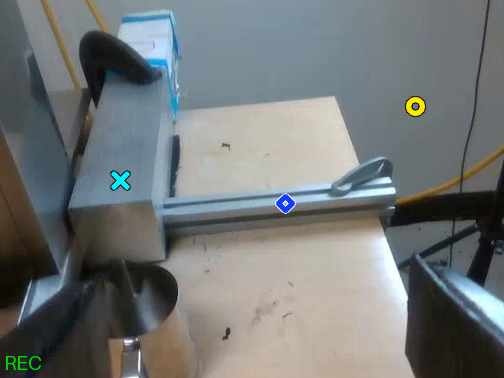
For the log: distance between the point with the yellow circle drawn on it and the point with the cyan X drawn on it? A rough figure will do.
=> 103 cm
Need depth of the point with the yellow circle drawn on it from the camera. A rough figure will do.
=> 139 cm
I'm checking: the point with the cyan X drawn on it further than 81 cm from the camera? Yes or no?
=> no
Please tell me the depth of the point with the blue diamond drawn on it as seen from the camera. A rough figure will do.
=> 57 cm
